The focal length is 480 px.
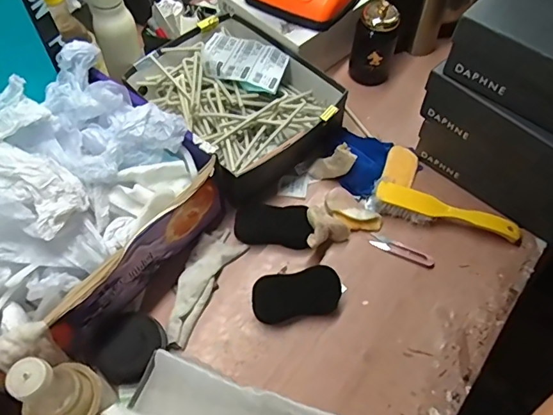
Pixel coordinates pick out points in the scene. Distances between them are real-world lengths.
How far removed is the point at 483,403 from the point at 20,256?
104.3cm

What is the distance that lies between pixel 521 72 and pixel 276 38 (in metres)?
0.42

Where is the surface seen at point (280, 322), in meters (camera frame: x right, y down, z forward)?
(0.005, 0.166, 0.687)

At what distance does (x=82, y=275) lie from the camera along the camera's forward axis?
0.60 metres

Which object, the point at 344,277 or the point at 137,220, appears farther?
the point at 344,277

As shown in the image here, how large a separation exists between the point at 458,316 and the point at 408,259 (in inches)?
4.26

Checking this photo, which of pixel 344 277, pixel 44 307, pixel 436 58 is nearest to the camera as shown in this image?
pixel 44 307

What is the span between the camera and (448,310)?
27.06 inches

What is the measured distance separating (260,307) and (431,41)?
63.2 cm

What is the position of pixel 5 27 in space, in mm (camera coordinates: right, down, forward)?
(-346, -229, 608)

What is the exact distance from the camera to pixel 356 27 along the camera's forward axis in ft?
2.77

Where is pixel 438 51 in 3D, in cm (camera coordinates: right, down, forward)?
(31.9, -30.7, 93.7)

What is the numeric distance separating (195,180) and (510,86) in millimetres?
427

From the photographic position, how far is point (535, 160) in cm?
64.7

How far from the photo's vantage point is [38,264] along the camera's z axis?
574 millimetres

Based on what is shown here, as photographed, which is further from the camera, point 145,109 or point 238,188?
point 238,188

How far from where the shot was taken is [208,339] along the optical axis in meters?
0.67

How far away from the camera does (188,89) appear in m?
0.84

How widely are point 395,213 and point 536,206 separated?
201 millimetres

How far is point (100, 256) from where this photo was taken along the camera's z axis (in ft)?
1.96

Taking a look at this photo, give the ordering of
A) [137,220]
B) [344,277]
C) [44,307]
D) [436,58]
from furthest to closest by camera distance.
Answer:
[436,58] > [344,277] > [137,220] > [44,307]

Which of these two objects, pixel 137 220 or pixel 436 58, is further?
pixel 436 58

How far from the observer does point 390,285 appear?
713 mm
